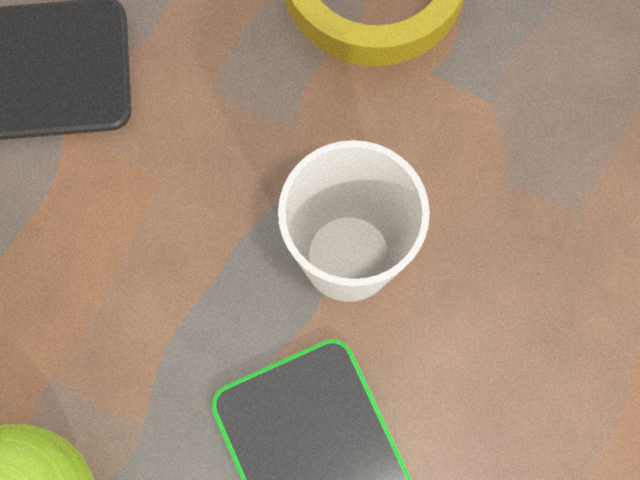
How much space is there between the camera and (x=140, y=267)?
57.4 centimetres

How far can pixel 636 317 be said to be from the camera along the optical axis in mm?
567

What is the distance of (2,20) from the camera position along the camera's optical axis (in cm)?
59.9

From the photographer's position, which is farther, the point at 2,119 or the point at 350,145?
the point at 2,119

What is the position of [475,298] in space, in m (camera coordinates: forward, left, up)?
(0.570, -0.080, -0.030)

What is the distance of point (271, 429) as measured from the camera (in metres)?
0.545

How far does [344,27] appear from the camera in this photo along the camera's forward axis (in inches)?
22.88

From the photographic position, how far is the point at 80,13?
60.0 cm

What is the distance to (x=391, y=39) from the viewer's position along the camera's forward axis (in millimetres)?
580

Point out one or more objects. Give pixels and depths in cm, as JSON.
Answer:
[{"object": "cup", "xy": [353, 217], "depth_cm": 57.6}]

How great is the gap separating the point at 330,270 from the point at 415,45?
5.04 inches

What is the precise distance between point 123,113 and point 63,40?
54mm

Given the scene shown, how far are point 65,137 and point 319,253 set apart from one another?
15.0cm

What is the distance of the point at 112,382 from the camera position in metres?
0.559

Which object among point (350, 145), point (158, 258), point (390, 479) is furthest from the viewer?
point (158, 258)

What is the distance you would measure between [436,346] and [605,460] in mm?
100

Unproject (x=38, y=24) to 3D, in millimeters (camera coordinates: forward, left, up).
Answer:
(599, 152, 116)

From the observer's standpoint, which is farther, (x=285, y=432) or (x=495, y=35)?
(x=495, y=35)
